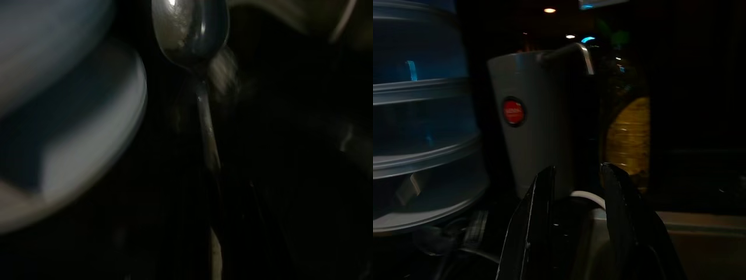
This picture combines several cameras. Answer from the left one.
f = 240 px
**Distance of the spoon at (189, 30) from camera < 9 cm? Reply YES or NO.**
NO

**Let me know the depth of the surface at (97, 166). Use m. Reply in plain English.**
The surface at (97, 166) has a depth from the camera of 0.168 m.

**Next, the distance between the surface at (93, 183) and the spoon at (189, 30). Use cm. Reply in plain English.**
The surface at (93, 183) and the spoon at (189, 30) sit about 12.4 cm from each other.

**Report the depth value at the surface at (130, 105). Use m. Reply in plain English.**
The depth of the surface at (130, 105) is 0.196 m.

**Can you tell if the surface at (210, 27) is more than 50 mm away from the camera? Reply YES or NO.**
YES

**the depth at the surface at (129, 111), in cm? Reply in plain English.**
The surface at (129, 111) appears at a camera distance of 19.3 cm.

